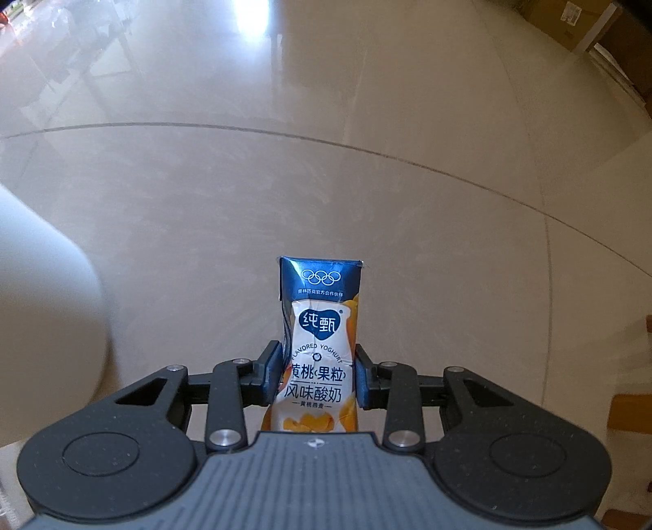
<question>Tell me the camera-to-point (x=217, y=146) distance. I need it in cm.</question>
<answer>About 28.8cm.</answer>
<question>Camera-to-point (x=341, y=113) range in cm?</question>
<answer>About 30.6cm.</answer>
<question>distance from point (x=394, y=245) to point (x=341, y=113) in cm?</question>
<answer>About 16.5cm.</answer>
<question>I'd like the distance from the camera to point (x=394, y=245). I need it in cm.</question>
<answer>About 27.0cm.</answer>
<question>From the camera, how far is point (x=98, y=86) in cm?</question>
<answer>About 31.9cm.</answer>
